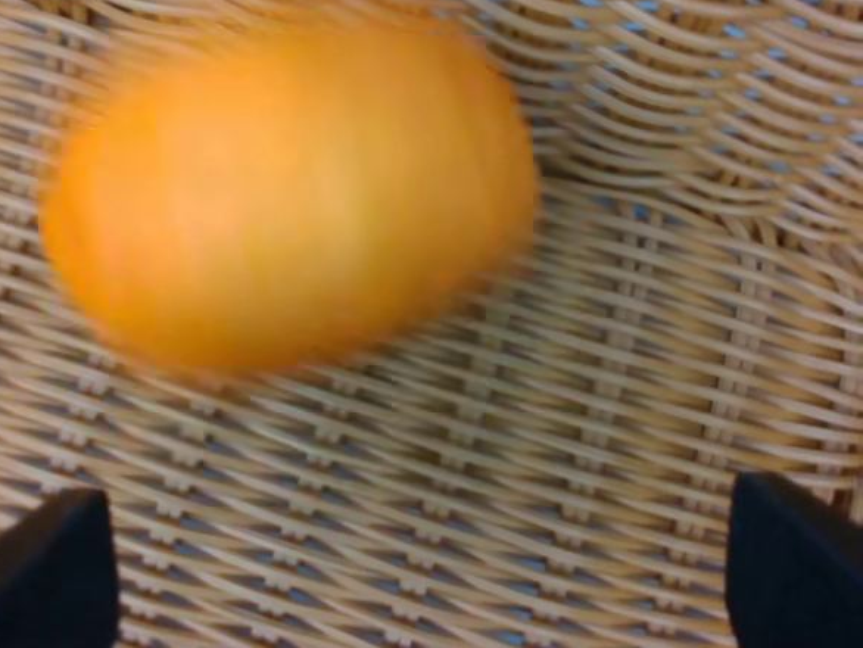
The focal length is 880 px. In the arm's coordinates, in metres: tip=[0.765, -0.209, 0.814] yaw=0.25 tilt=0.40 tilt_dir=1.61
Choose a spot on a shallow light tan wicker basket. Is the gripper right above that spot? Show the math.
Shallow light tan wicker basket: pixel (511, 482)
Going straight down, the gripper lands at: (386, 452)
Gap right in the picture ≈ 0.025 m
Gap up in the picture ≈ -0.006 m
Picture right, in the arm's axes = (cos(yaw), sin(yaw)) = (cos(0.25), sin(0.25)) = (0.969, 0.247)
Picture up, in the arm's axes = (-sin(yaw), cos(yaw)) = (-0.247, 0.969)
Move = gap right * picture right + gap up * picture up = 0.025 * (0.969, 0.247) + (-0.006) * (-0.247, 0.969) = (0.026, 0.000) m
New position = tip + move = (0.765, -0.209) + (0.026, 0.000) = (0.791, -0.209) m
Length of the move = sqrt(0.026^2 + 0.000^2) = 0.026 m
Lined up (within 0.02 m)? 0.026 >= 0.02, so no
